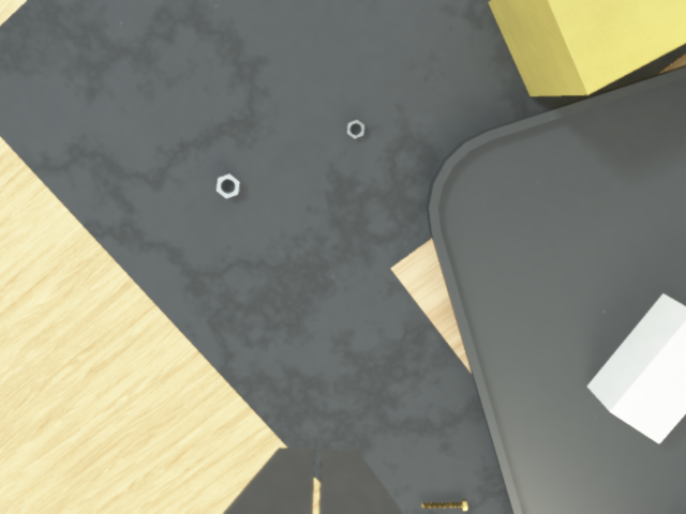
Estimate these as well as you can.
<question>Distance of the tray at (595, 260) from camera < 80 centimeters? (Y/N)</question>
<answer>Y</answer>
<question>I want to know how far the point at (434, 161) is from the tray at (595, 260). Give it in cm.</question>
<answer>11.8 centimeters</answer>
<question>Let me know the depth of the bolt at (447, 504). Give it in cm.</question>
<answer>43.0 centimeters</answer>
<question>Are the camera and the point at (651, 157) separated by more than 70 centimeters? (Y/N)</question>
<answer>N</answer>
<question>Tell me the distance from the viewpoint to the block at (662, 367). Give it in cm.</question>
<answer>37.2 centimeters</answer>
